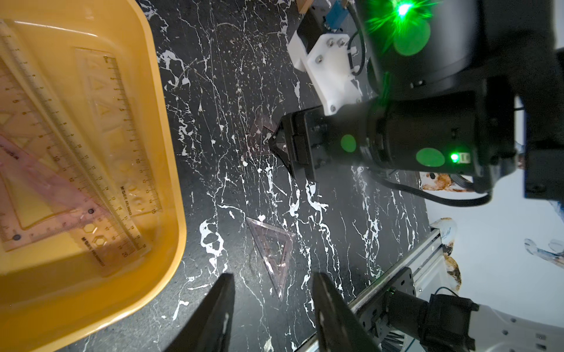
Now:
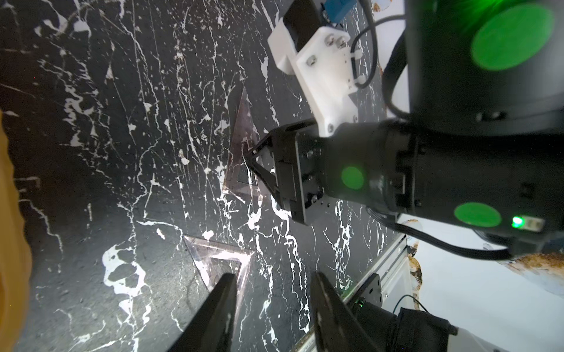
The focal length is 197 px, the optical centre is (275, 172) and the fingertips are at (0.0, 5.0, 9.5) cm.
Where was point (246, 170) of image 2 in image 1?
[286, 170]
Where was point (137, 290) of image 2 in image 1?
[219, 252]
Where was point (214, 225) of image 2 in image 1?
[266, 211]
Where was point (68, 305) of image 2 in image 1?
[183, 256]
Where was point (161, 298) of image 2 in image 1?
[233, 260]
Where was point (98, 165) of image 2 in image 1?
[196, 167]
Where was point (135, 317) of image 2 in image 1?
[218, 270]
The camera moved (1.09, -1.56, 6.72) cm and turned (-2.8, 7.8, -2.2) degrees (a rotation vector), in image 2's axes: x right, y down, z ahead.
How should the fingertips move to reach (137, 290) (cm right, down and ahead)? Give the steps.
In image 1: (219, 252)
Lens distortion: small
With the camera's turn undone = (219, 252) rotated by (2.8, -7.8, 2.2) degrees = (187, 242)
Parallax in x = 187 - 137 = 50 px
Pixels from centre = 187 - 275 = -88 px
Depth = (focal length × move right - pixels from centre × move ahead) / parallax = (197 × 1.09 - (-88) × 6.72) / 50 = (214.73 - (-591.36)) / 50 = 806.09 / 50 = 16.1 cm
Right of the camera ≈ -11.2 cm
Down from the camera ≈ 9.1 cm
Offset = (right, down, depth) - fingertips = (-11.2, 9.1, 16.1) - (0.0, 5.0, 9.5) = (-11.2, 4.1, 6.6) cm
Would closing now pinch that exact spot? no
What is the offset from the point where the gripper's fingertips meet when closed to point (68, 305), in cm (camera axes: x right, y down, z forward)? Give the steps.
In image 1: (183, 256)
Lens distortion: small
With the camera's turn undone = (183, 256) rotated by (2.8, -7.8, 2.2) degrees = (147, 247)
Parallax in x = 147 - 68 = 79 px
Pixels from centre = 147 - 275 = -128 px
Depth = (focal length × move right - pixels from centre × move ahead) / parallax = (197 × 1.09 - (-128) × 6.72) / 79 = (214.73 - (-860.16)) / 79 = 1074.89 / 79 = 13.6 cm
Right of the camera ≈ -14.3 cm
Down from the camera ≈ 8.7 cm
Offset = (right, down, depth) - fingertips = (-14.3, 8.7, 13.6) - (0.0, 5.0, 9.5) = (-14.3, 3.7, 4.1) cm
Would closing now pinch that exact spot? no
